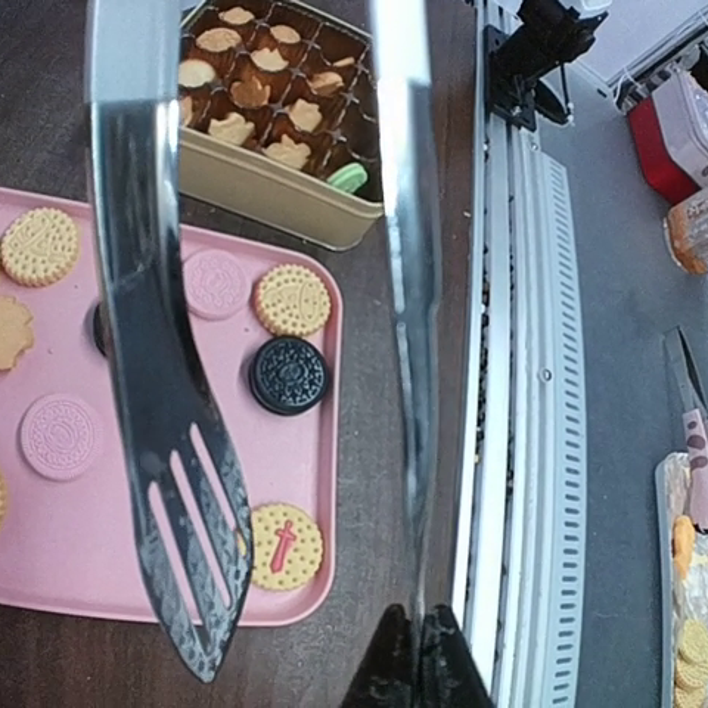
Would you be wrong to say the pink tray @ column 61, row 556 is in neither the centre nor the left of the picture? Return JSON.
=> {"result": "yes"}
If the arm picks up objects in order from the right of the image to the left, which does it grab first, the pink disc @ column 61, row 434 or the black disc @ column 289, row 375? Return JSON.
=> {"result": "the black disc"}
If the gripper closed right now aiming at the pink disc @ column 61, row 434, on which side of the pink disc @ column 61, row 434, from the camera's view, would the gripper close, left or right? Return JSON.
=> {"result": "right"}
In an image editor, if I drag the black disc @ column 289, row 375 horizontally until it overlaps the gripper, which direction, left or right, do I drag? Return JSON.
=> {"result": "right"}
